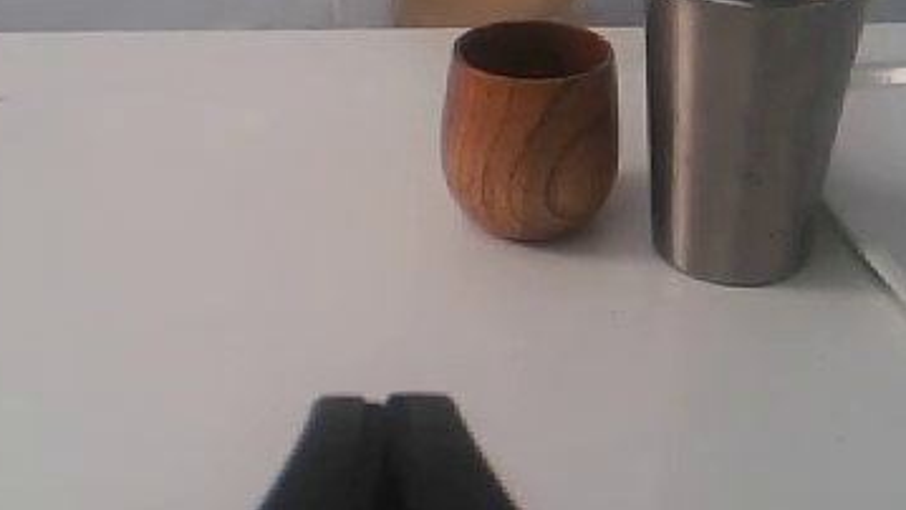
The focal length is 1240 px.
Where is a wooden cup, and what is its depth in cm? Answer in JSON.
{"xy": [531, 94], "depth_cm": 46.9}
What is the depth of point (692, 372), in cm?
43.1
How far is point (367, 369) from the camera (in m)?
0.437
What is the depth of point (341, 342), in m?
0.454
